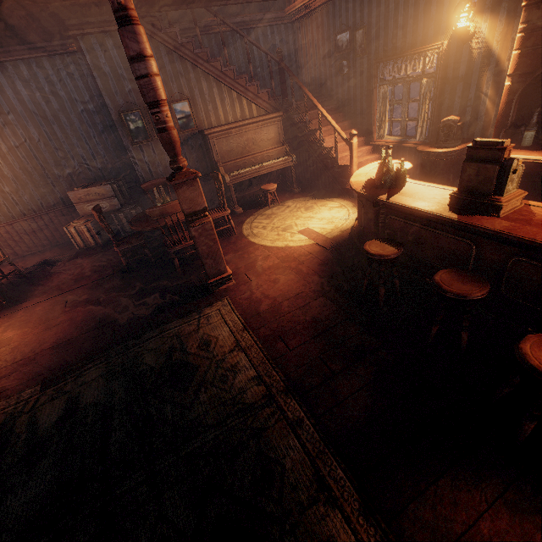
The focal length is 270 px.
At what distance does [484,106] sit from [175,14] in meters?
6.85

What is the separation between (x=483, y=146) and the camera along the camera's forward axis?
2.42 meters

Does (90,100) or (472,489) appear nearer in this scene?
(472,489)

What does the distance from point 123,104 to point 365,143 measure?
18.3 feet

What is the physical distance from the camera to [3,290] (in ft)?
17.7

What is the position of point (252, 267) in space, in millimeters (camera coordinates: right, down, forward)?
(-297, -62, 4418)

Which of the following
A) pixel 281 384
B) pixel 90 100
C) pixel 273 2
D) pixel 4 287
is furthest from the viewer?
pixel 273 2

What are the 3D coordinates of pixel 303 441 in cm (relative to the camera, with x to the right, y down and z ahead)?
(25, 131, 208)

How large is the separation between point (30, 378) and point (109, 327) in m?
0.97

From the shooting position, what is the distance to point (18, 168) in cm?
621

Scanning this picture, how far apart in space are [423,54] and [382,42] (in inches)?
43.2

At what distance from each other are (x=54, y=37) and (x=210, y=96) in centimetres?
309

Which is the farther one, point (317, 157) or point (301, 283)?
point (317, 157)

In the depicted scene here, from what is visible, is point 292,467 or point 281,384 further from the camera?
point 281,384

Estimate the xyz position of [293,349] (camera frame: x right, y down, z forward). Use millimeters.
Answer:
(239, 833, 2883)

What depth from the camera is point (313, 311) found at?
3309mm

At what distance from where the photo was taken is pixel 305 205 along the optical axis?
6207 mm

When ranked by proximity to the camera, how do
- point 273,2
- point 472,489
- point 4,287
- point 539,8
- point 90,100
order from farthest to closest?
point 273,2 > point 90,100 > point 4,287 > point 539,8 > point 472,489

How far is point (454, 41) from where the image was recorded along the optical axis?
4.46 meters

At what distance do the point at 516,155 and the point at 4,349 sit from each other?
757 cm

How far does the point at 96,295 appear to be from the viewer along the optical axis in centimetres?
456

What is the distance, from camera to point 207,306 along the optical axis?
12.3 feet

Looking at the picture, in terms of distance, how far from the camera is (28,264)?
6.34 metres
